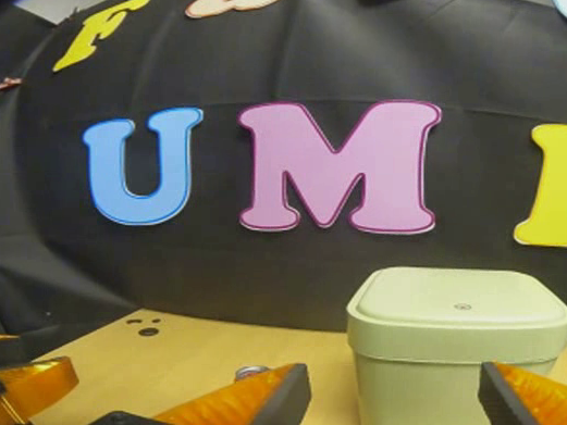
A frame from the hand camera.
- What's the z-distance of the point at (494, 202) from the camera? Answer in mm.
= 496
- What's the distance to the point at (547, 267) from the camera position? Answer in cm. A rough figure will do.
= 48
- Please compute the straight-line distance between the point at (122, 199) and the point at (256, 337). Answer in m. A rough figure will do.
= 0.50
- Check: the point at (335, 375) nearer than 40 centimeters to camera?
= no
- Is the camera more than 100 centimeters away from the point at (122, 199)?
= no
